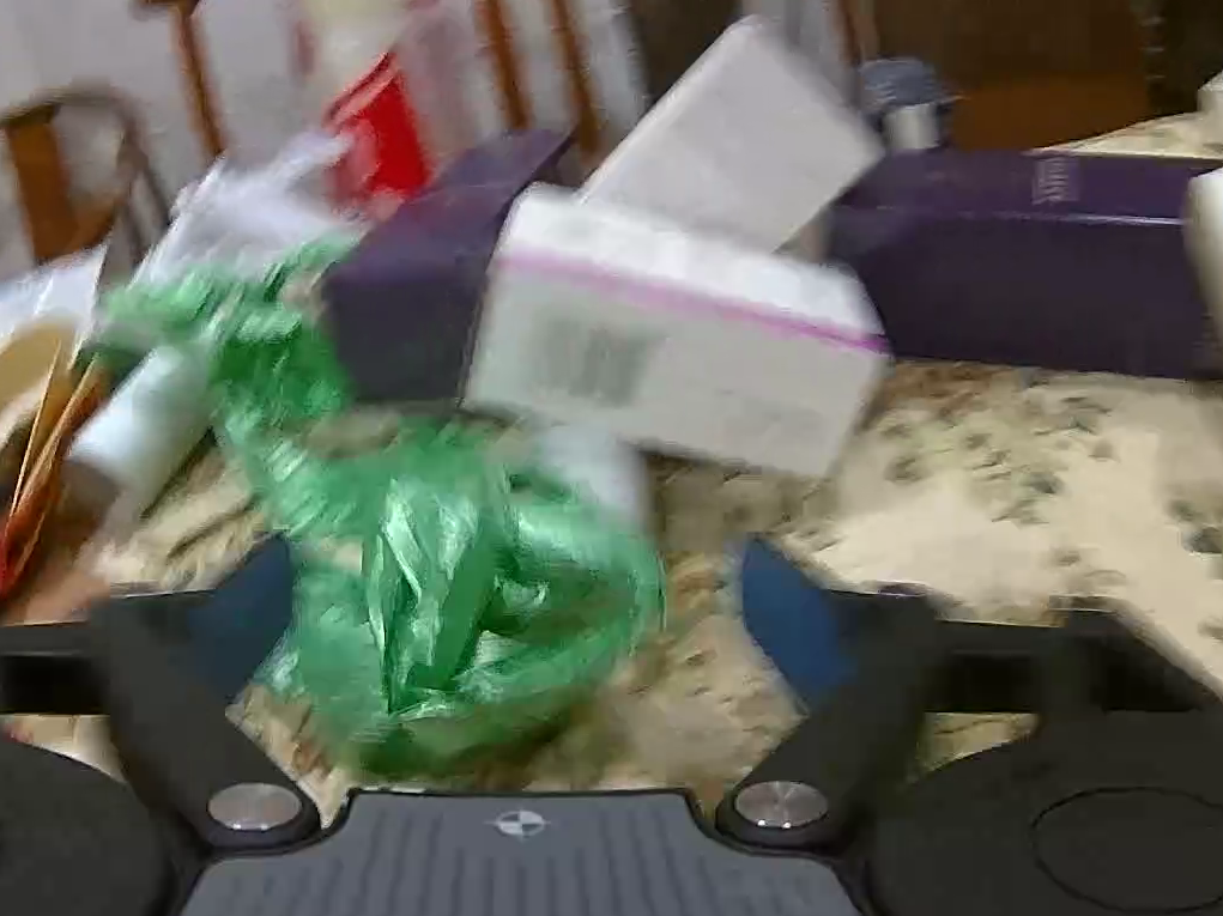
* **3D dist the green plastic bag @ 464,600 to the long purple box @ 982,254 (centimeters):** 20.2
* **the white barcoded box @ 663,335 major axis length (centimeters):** 11.2
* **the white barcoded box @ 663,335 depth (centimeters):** 24.0
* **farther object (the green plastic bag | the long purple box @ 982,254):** long purple box
